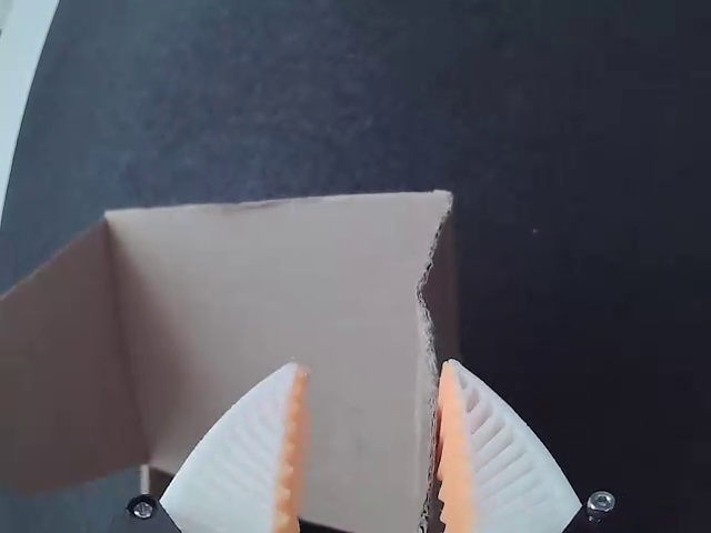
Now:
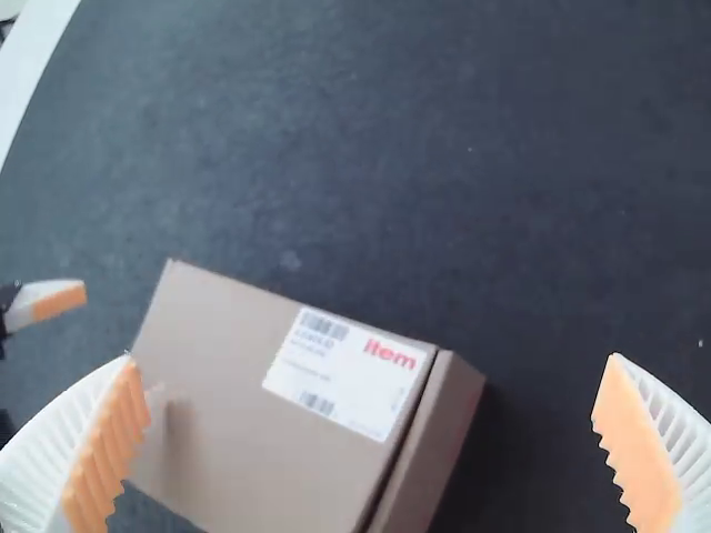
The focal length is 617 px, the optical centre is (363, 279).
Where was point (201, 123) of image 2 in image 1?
[194, 192]
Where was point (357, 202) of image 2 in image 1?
hidden
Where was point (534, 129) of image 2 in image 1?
[616, 194]
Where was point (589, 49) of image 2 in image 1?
[673, 65]
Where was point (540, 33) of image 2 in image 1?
[607, 43]
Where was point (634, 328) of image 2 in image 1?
out of view
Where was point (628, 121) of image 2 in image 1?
out of view
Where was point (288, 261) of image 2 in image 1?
hidden
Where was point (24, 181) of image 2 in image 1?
[21, 256]
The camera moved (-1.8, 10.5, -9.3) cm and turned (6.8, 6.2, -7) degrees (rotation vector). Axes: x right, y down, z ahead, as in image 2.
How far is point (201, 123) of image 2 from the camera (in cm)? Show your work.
Match in image 1: (194, 192)
Lens distortion: too large to triangulate
Depth by eye ≈ 49.8 cm
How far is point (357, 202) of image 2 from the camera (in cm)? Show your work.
Match in image 1: hidden, so can't triangulate
Depth by eye ≈ 41.2 cm
